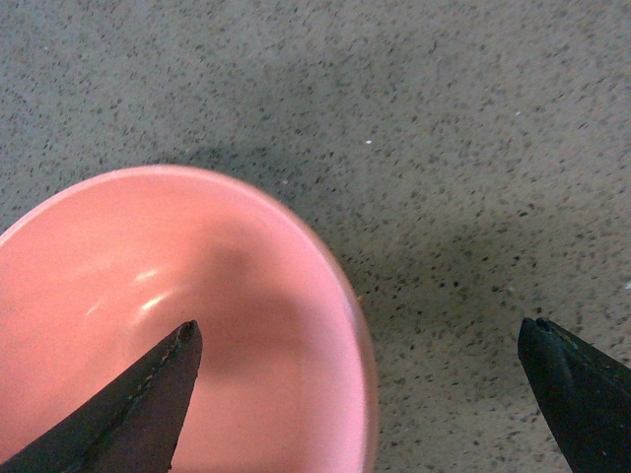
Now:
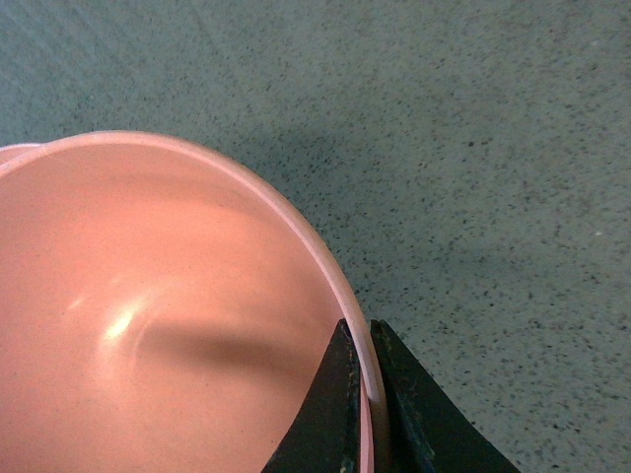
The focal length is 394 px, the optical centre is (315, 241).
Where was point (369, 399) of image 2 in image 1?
on the gripper
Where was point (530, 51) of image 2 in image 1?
out of view
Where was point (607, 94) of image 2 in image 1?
[233, 29]
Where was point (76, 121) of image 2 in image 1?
out of view
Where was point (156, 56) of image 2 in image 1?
out of view
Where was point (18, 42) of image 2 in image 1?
out of view
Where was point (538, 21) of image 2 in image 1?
out of view
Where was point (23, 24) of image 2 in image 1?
out of view
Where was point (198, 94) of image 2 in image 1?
out of view
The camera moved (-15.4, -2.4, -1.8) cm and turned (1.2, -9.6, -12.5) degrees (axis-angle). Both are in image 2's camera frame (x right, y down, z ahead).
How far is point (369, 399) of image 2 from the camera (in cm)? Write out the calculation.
Match in image 1: it moves with the camera, so can't triangulate
Estimated depth: about 7.9 cm
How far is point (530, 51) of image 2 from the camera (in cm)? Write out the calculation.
Match in image 1: out of view, so can't triangulate
Estimated depth: about 24.9 cm
